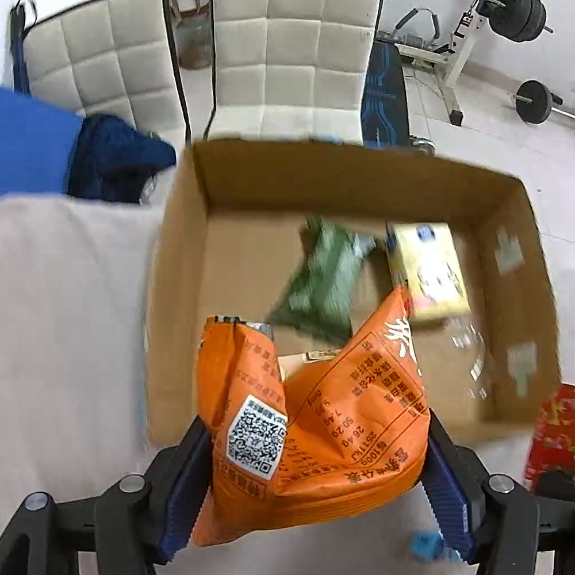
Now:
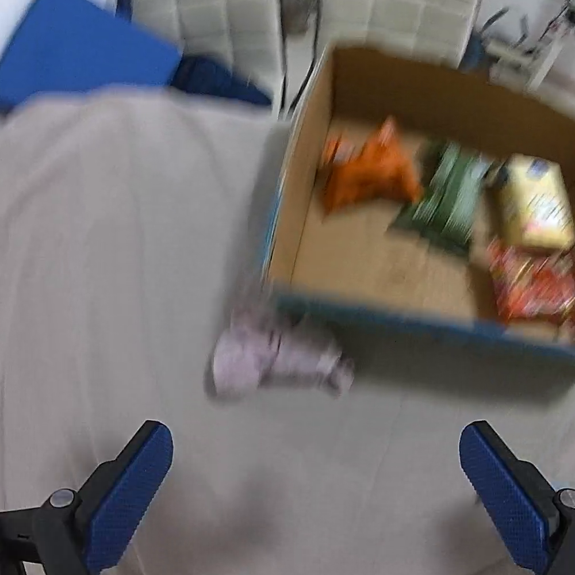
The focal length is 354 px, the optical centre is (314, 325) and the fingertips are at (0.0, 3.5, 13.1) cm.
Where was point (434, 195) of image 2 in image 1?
[310, 283]
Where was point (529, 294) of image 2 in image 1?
[420, 370]
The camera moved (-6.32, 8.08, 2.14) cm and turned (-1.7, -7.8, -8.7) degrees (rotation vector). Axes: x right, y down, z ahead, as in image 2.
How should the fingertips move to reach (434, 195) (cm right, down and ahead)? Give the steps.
Same point in image 1: (310, 283)
Lens distortion: too large to triangulate
Depth ≈ 30.4 cm
Right of the camera ≈ 11.3 cm
Down from the camera ≈ -12.3 cm
From the fingertips = (right, down, depth) - fingertips = (11.3, -12.3, 30.4) - (0.0, 3.5, 13.1) = (11.3, -15.8, 17.3) cm
Between the fingers? no
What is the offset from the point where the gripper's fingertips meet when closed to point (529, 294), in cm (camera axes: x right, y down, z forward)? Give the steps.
Same point in image 1: (420, 370)
Lens distortion: too large to triangulate
Depth ≈ 28.3 cm
Right of the camera ≈ 19.9 cm
Down from the camera ≈ -2.9 cm
From the fingertips = (right, down, depth) - fingertips = (19.9, -2.9, 28.3) - (0.0, 3.5, 13.1) = (19.9, -6.4, 15.2) cm
Between the fingers? no
